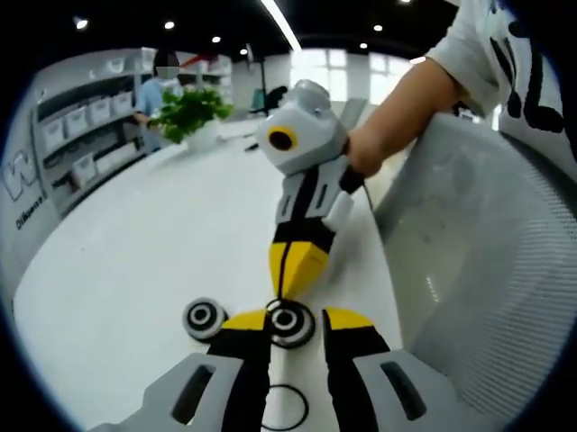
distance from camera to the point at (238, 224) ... 0.278 m
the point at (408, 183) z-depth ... 0.235 m
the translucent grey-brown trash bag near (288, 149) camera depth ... translucent grey-brown trash bag not found
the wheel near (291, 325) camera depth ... 0.135 m
